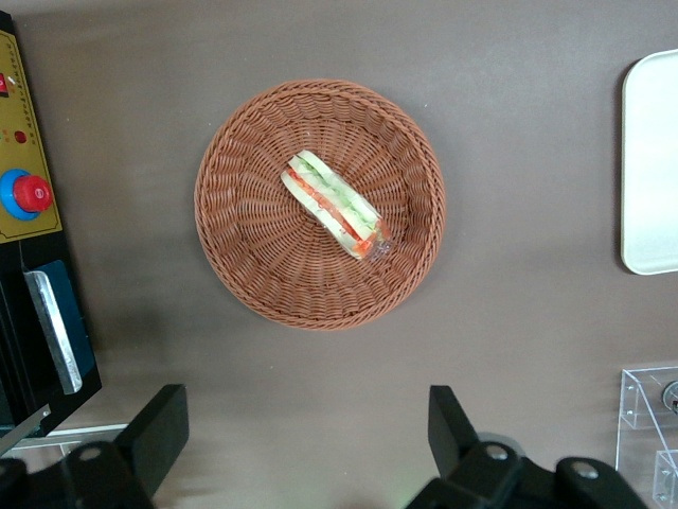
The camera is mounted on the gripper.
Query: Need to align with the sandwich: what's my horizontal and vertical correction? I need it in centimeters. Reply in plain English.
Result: 0.6 cm right and 6.3 cm up, roughly.
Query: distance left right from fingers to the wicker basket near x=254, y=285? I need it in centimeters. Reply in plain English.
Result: About 9.7 cm left, I think.
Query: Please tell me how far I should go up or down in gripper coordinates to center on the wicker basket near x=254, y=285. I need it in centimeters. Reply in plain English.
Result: It's 4.0 cm down.
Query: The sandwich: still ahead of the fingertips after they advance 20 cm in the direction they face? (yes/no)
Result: Yes
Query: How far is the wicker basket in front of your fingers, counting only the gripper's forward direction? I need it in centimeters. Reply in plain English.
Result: I'd say 35.9 cm.
